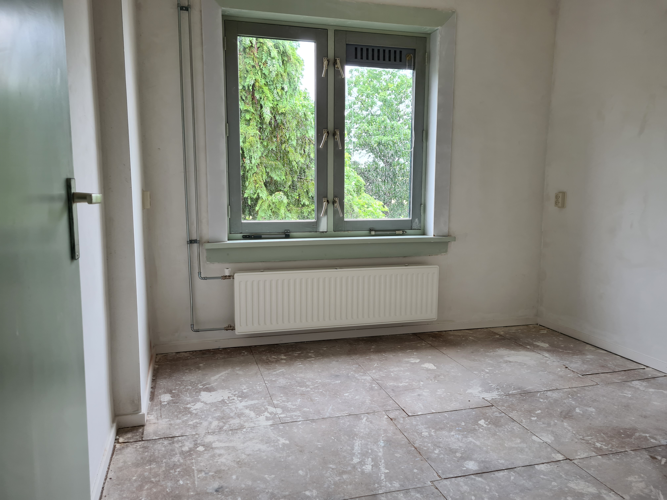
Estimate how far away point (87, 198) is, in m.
1.05
